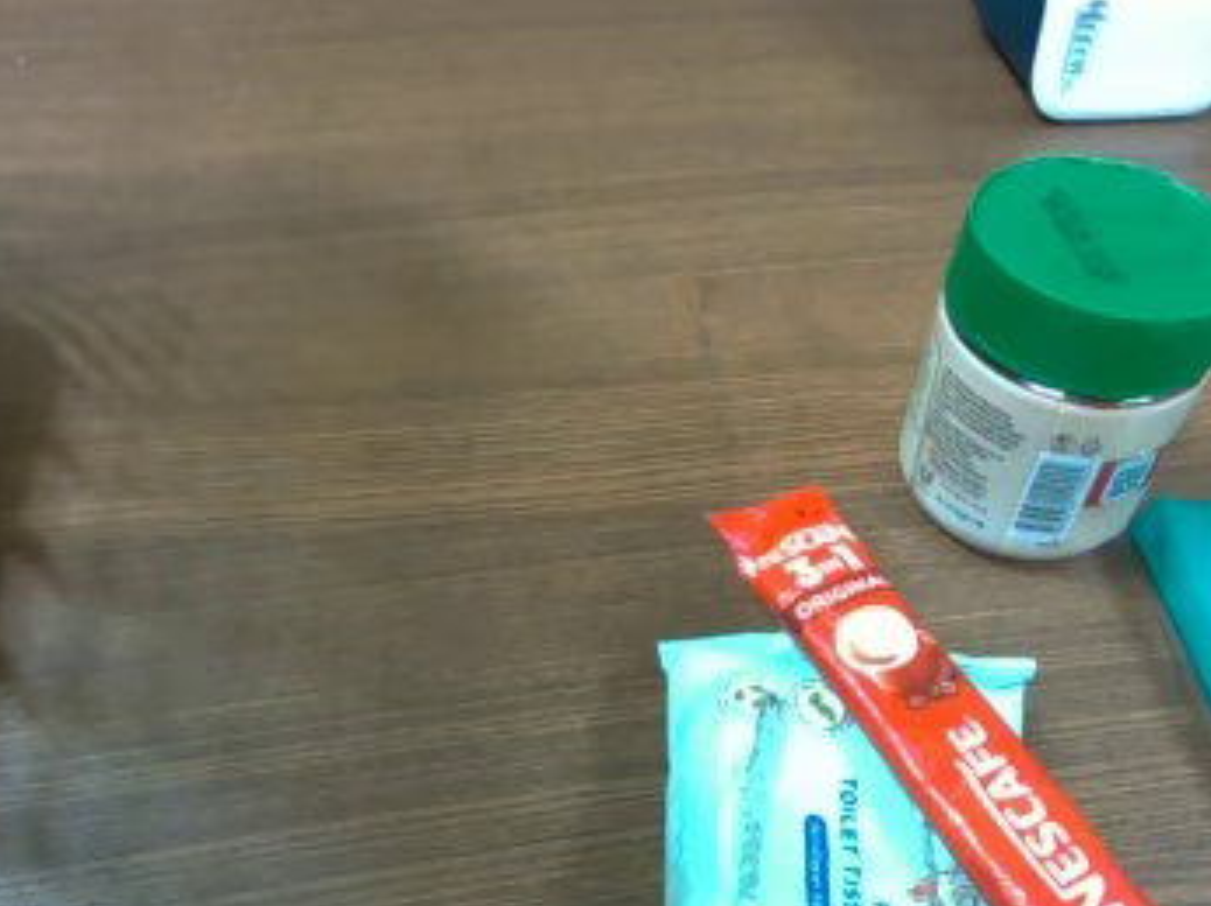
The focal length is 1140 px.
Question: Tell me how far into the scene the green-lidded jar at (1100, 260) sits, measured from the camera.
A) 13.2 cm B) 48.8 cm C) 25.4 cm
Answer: C

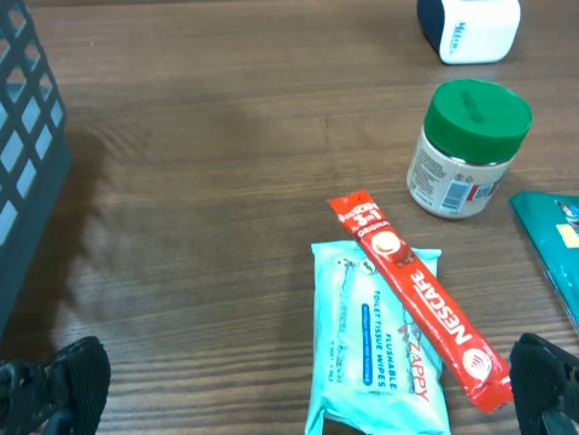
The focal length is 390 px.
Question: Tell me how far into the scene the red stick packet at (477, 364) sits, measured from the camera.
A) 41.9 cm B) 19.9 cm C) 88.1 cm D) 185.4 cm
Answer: B

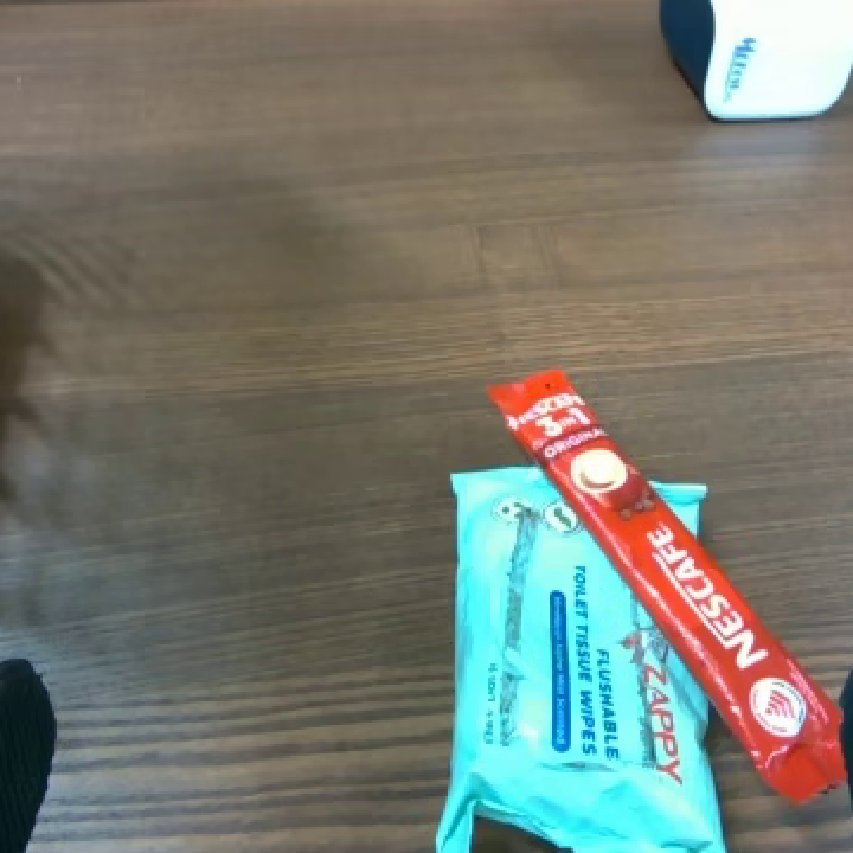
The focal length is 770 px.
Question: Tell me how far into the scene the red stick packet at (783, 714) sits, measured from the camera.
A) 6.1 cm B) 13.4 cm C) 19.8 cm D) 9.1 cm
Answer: C

